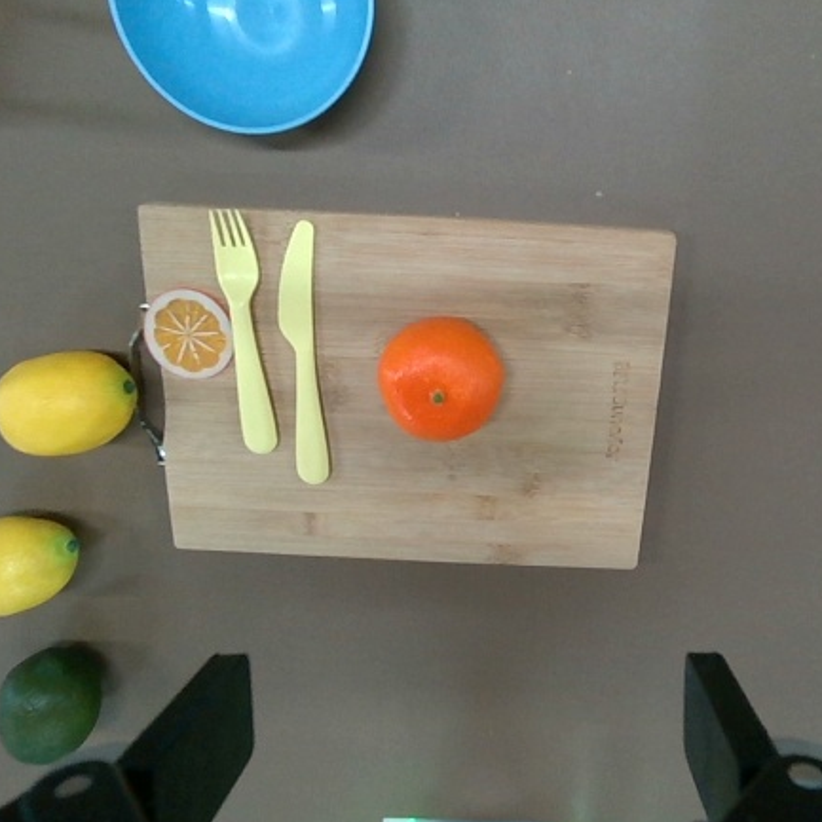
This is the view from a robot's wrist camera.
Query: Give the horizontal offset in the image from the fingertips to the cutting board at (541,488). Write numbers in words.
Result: right by three centimetres
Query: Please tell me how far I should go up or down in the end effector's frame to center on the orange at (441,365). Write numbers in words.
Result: up by five centimetres
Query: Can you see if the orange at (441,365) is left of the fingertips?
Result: yes
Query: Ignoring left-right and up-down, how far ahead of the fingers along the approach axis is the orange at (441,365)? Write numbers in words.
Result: twenty-seven centimetres
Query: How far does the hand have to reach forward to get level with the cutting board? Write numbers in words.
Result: thirty-four centimetres
